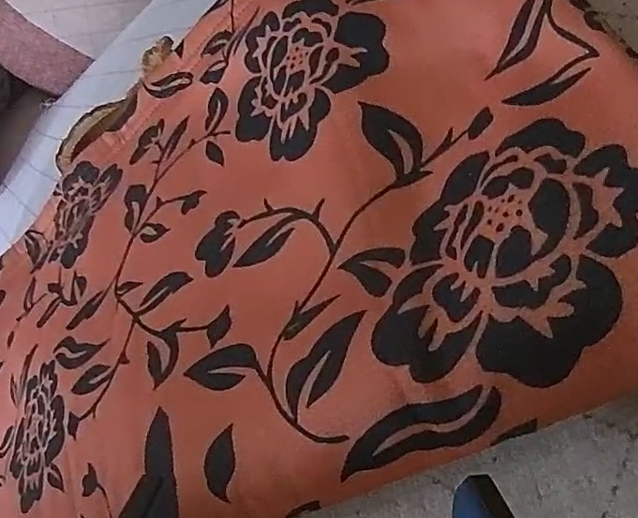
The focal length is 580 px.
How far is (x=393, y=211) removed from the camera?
0.529ft

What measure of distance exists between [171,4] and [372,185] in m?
0.335

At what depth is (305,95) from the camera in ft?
0.647

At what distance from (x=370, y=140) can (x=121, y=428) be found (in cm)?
13.5

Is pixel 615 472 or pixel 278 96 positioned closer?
pixel 615 472

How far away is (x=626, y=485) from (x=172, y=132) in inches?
9.44

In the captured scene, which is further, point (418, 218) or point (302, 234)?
point (302, 234)

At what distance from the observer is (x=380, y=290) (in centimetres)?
14.8

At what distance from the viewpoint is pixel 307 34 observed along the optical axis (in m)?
0.205

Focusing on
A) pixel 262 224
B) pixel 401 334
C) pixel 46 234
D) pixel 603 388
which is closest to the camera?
pixel 603 388

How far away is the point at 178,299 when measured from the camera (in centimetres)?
21.3

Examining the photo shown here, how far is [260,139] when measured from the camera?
0.216 metres

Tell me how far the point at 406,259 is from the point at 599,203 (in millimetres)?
53

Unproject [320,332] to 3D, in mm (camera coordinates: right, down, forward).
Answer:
(1, 20, 154)

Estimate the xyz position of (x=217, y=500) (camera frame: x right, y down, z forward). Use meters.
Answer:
(-0.031, 0.073, 0.159)

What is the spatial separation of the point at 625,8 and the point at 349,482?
0.569 ft

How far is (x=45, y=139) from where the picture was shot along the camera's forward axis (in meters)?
0.496

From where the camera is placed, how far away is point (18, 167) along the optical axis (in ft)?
1.685

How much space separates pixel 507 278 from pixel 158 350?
0.440 feet

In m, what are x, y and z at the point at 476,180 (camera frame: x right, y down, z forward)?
(0.040, -0.021, 0.141)

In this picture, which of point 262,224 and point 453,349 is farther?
point 262,224

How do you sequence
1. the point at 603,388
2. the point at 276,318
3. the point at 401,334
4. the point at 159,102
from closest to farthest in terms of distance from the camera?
the point at 603,388 → the point at 401,334 → the point at 276,318 → the point at 159,102

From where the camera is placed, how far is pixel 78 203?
1.032ft
